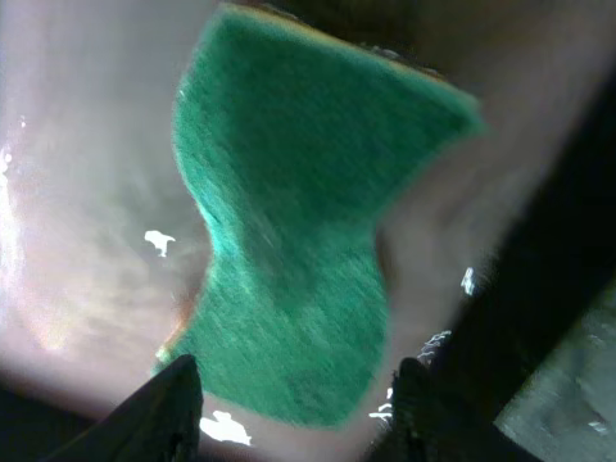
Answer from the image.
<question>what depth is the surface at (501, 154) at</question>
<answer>0.128m</answer>
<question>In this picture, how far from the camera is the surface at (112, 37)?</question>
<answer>0.120m</answer>
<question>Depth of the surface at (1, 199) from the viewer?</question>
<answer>0.142m</answer>
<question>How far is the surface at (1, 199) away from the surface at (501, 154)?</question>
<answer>0.167m</answer>
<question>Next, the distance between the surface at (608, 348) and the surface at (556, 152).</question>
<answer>0.080m</answer>
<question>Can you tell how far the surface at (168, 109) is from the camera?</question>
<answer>0.128m</answer>
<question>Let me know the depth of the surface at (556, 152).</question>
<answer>0.127m</answer>
